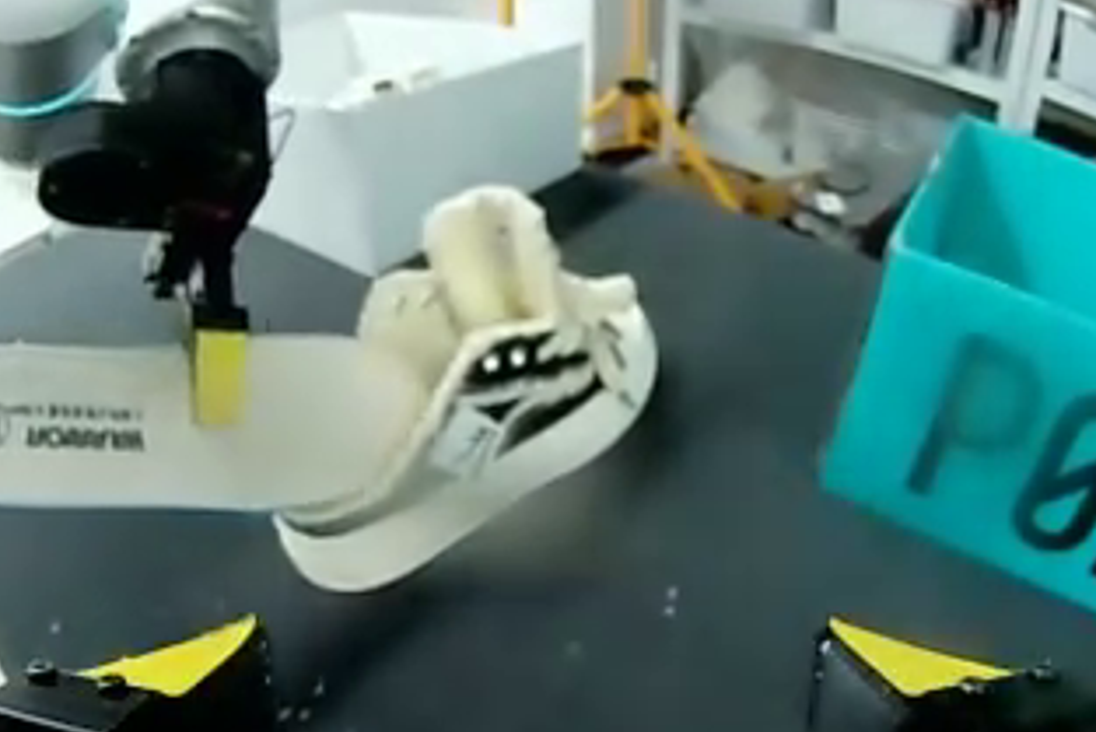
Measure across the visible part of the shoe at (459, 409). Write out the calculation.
Actual size ~ 20.4 cm
Endpoints: (319, 583), (570, 273)
Size in the image = sqrt((570 - 319)**2 + (583 - 273)**2) = 399 px
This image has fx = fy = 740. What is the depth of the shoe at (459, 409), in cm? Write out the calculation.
Depth = focal length * actual size / size in the image = 740 * 20.4 / 399 = 37.8 cm
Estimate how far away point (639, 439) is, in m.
0.434
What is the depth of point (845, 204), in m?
1.703
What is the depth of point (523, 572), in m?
0.359
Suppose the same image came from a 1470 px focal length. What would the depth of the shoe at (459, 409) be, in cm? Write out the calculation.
Depth = focal length * actual size / size in the image = 1470 * 20.4 / 399 = 75.2 cm
